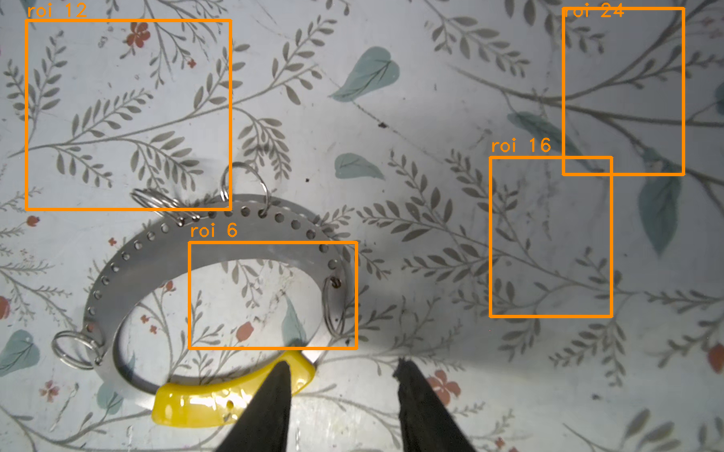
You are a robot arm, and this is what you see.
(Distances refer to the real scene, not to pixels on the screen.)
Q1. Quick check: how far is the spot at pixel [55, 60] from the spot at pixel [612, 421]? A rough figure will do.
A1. Best guess: 31 centimeters.

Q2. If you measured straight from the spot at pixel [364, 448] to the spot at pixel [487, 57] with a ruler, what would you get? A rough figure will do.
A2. 17 centimeters

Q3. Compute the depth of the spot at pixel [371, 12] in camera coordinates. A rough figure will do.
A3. Approximately 12 centimeters.

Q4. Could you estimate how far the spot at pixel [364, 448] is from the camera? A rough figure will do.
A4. 12 centimeters, roughly.

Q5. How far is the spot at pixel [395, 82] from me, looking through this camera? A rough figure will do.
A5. 12 centimeters from the camera.

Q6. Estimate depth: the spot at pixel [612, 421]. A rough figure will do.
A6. Its depth is about 12 centimeters.

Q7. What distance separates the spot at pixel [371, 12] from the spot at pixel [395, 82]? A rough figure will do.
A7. Best guess: 3 centimeters.

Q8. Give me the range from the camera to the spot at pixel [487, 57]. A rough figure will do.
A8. The camera is 12 centimeters from the spot at pixel [487, 57].

